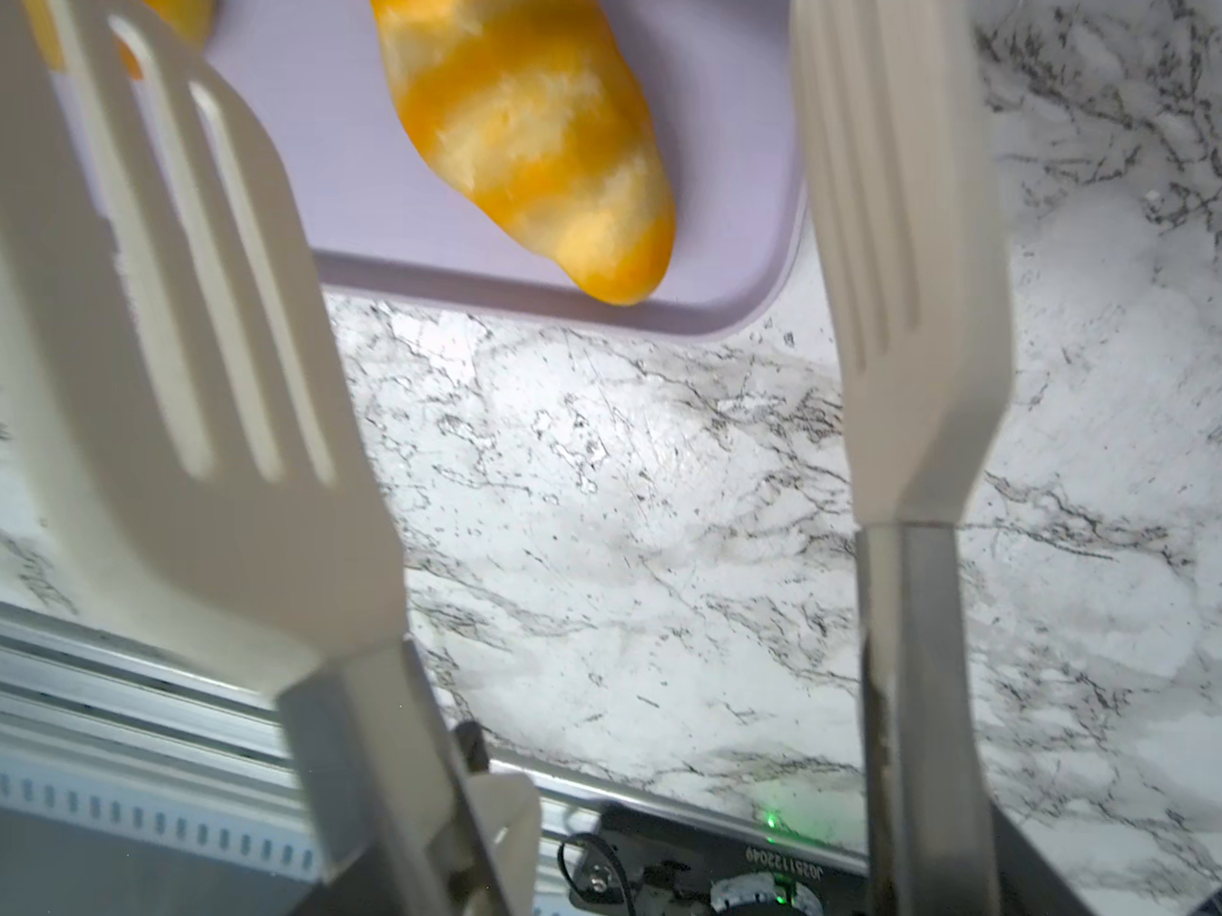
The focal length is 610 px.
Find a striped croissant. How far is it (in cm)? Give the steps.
Position in the image: (513, 87)
Opposite edges: (410, 137), (612, 36)
Apparent size = sqrt((612 - 410)^2 + (137 - 36)^2) = 226 px
Physical size: about 5.9 cm
Depth = focal length * physical size / apparent size = 610 * 5.9 / 226 = 15.9 cm
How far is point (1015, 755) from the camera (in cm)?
29.5
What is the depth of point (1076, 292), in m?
0.208
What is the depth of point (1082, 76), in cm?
18.3
